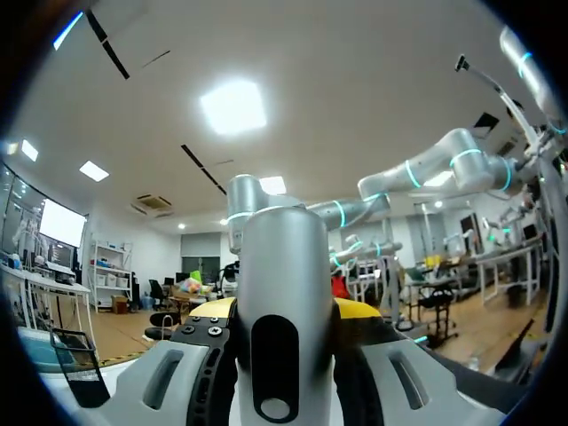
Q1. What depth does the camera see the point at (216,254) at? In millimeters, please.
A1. Approx. 5126 mm

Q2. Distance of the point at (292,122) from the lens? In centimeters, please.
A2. Approx. 198.1 cm

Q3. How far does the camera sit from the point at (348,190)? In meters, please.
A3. Approx. 3.689 m

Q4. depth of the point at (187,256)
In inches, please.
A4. Approx. 203.9 in

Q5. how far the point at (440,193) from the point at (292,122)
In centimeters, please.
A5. Approx. 435.5 cm

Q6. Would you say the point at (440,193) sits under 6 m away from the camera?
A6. Yes

